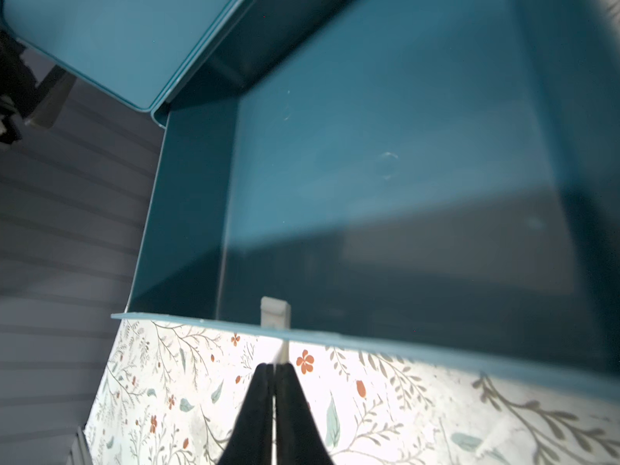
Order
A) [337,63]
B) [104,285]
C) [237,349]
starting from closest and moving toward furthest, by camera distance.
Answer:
1. [337,63]
2. [237,349]
3. [104,285]

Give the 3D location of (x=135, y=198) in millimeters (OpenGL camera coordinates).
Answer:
(-390, 70, -535)

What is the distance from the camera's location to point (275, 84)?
0.629 feet

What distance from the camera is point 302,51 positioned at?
180 millimetres

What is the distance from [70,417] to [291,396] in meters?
0.666

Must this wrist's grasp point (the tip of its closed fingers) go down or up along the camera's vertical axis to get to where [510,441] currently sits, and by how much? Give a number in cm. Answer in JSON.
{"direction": "down", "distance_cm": 4.1}

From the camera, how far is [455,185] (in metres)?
0.115

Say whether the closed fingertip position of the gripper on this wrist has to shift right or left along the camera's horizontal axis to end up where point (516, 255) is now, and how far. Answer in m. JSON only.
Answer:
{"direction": "right", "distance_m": 0.084}

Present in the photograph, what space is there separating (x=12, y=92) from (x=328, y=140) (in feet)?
0.650

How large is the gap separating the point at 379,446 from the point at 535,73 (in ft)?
0.619

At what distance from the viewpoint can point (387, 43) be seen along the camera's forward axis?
0.143 meters

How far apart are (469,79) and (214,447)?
32.2 centimetres

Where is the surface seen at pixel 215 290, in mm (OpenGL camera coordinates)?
(-68, -39, -179)

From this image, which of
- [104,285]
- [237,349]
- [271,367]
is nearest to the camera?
[271,367]

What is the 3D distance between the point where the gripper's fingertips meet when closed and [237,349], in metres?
0.189

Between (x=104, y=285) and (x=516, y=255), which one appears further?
(x=104, y=285)

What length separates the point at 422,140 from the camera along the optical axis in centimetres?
12.4

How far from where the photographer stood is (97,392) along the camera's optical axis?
450 millimetres

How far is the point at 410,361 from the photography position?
16.8 cm

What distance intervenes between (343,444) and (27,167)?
619 mm

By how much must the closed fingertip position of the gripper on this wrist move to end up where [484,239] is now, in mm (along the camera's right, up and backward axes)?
(77, 47, -13)

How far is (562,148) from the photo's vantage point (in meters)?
0.099

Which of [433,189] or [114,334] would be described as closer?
[433,189]

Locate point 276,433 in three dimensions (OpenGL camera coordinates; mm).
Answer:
(-9, -48, -67)

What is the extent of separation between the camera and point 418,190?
0.399ft

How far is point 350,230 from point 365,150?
39mm

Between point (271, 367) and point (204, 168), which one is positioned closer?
point (271, 367)
